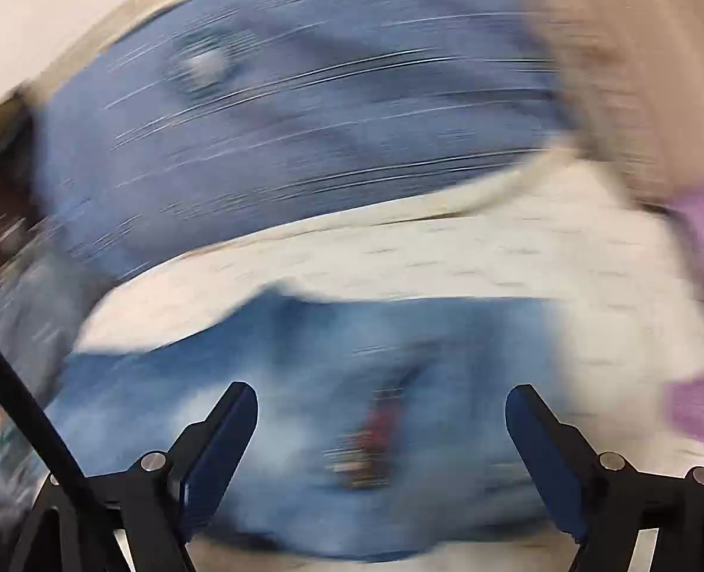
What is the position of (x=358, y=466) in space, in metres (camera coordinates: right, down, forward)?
(0.003, 0.116, 0.213)

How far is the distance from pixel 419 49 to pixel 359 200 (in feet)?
0.752

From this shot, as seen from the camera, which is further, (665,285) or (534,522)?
(665,285)

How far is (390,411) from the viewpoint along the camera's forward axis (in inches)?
9.23

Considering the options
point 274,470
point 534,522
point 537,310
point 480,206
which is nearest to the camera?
point 534,522

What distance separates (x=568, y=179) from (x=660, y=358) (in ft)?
0.842

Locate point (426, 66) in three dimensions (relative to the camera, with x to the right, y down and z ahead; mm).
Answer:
(92, -284, 399)

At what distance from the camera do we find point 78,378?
1.339 feet

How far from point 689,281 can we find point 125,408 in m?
0.605

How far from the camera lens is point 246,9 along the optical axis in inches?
16.30

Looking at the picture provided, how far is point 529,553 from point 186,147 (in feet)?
2.126

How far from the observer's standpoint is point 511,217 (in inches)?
15.63

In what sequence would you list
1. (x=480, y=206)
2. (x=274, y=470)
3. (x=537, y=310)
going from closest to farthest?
(x=274, y=470) → (x=537, y=310) → (x=480, y=206)

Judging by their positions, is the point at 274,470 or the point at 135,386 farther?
the point at 135,386

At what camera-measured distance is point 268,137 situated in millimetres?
488

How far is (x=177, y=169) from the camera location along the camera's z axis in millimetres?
524

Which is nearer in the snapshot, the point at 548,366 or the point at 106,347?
the point at 548,366

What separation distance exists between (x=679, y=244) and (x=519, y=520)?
319 millimetres

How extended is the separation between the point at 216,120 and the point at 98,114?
288mm

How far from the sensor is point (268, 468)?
24.9 centimetres

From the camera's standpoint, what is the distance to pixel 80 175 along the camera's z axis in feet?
1.834

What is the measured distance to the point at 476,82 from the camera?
1.294ft

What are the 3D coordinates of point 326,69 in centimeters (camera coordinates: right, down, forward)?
(-3.9, -29.8, 43.6)
